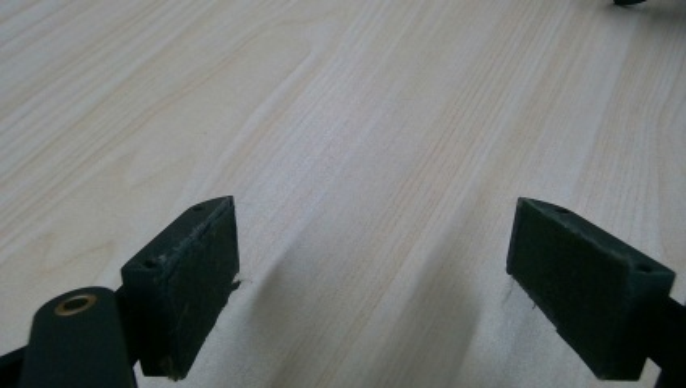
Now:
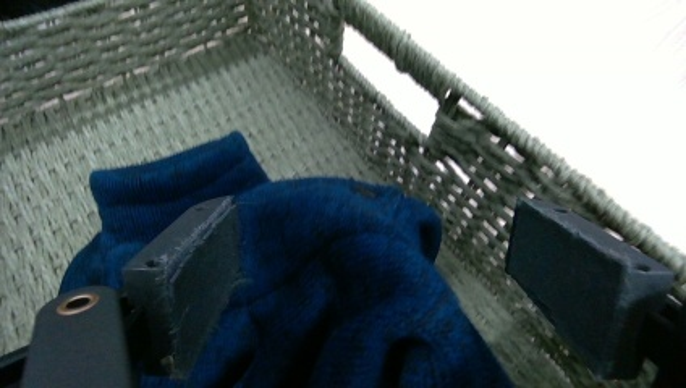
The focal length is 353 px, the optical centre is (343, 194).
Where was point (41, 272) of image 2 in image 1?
out of view
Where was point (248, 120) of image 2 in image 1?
out of view
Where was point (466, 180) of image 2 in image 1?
out of view
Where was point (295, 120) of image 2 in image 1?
out of view
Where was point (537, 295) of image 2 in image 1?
on the gripper
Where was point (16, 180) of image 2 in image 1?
out of view
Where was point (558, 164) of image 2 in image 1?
out of view
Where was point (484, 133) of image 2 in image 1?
out of view
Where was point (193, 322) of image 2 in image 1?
on the gripper
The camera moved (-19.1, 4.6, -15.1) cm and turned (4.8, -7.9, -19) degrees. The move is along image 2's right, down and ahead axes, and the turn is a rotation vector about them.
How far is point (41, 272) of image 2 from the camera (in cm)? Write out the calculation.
In image 1: out of view, so can't triangulate
Depth: about 21.6 cm
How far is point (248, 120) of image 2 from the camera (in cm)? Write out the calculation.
In image 1: out of view, so can't triangulate
Depth: about 28.1 cm
